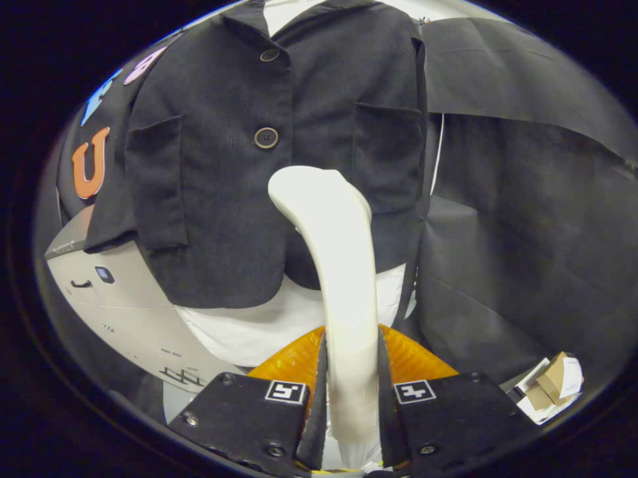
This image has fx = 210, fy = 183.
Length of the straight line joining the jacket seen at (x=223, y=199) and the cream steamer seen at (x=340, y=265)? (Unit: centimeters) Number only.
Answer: 13.8
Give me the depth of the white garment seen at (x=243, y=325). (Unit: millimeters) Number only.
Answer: 242
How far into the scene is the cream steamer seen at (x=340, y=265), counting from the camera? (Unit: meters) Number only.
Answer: 0.123
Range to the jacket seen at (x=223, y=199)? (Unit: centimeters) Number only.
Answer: 18.8
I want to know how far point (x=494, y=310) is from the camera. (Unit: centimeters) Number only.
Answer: 59.1
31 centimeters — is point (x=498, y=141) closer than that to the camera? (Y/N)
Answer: N
